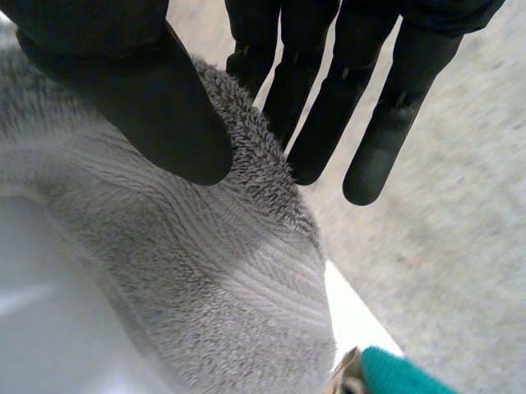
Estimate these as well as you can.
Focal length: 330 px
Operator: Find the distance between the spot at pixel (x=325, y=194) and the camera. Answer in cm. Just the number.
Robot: 60.3
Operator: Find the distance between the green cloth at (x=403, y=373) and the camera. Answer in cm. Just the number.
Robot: 31.0
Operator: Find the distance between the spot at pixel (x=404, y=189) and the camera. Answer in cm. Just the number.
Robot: 55.0
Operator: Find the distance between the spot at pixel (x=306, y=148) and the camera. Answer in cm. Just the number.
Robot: 13.6
